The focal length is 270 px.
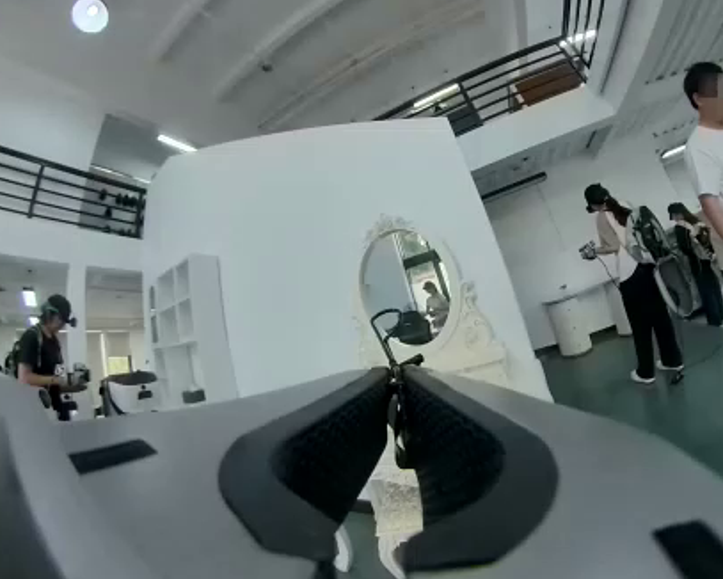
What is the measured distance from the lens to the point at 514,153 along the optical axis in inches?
91.25

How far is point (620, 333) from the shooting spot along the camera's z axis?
8.228ft

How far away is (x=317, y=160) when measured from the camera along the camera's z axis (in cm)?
160.0

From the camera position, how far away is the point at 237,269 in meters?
1.976

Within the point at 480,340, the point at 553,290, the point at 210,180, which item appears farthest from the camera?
the point at 553,290

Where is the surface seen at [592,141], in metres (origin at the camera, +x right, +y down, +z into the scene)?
(3.387, -2.058, 2.646)

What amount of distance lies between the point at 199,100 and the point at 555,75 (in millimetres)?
6141

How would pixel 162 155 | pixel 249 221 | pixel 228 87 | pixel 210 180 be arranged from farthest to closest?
pixel 162 155 > pixel 228 87 > pixel 210 180 > pixel 249 221

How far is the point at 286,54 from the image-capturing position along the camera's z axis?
3.630 m

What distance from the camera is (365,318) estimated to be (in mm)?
1383

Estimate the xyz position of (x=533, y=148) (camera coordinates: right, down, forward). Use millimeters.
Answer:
(1879, -1497, 2273)

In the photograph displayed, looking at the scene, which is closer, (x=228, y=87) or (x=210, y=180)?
(x=210, y=180)

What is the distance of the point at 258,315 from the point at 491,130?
9.700ft

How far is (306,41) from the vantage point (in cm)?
345.1

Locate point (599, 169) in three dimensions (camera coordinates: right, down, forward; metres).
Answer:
(3.469, -1.617, 2.715)

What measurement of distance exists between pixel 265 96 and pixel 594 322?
692.9cm

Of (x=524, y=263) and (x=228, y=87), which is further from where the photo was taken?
(x=228, y=87)

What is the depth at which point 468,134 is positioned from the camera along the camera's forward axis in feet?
8.393

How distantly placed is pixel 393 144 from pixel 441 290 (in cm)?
84.2

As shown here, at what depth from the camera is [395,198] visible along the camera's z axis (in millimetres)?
1302

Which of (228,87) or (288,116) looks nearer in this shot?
(228,87)

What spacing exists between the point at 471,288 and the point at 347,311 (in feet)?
2.151

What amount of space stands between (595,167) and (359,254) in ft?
13.011
